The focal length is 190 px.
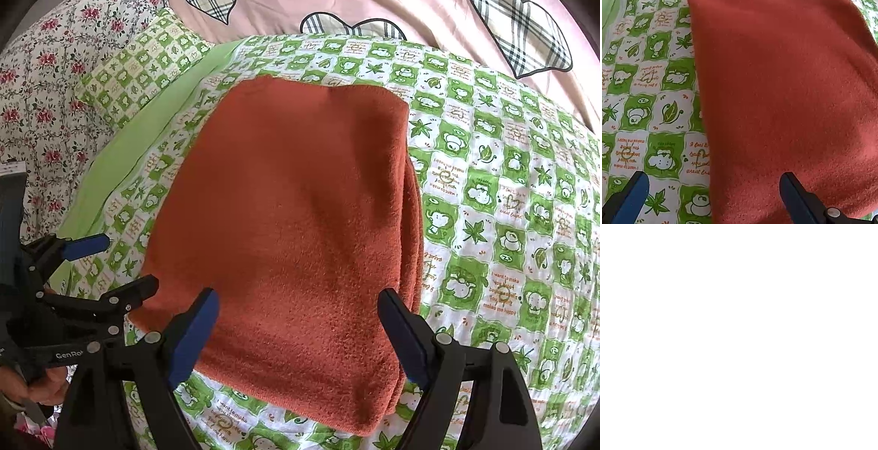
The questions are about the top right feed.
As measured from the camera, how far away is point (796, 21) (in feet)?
0.618

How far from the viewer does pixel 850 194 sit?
13.1cm

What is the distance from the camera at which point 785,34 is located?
0.577 feet

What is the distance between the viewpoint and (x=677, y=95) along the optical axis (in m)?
0.193

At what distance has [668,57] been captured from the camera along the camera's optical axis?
0.213 meters

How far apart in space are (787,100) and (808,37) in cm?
8.2

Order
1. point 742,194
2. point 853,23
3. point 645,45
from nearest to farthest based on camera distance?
point 742,194 → point 853,23 → point 645,45

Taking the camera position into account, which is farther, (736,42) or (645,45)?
(645,45)

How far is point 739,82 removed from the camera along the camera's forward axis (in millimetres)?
150

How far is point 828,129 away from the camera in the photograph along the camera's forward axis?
0.144 meters

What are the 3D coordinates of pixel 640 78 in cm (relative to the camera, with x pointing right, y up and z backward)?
(-12.0, 4.3, -20.3)

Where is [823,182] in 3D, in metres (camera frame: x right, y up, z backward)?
(0.069, -0.055, -0.134)

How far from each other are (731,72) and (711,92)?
0.078 ft

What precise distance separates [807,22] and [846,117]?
11.5cm

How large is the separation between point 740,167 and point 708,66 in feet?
0.286

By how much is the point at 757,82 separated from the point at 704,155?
0.081m

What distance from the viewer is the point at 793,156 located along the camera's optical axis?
13.6 cm

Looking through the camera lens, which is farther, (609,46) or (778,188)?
(609,46)

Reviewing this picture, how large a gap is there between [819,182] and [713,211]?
0.086 meters

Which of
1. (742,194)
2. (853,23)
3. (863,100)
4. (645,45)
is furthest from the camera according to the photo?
(645,45)

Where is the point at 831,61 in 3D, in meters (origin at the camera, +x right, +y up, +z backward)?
(0.092, 0.051, -0.168)

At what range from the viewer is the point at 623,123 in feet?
0.580

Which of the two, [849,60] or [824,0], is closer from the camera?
[849,60]
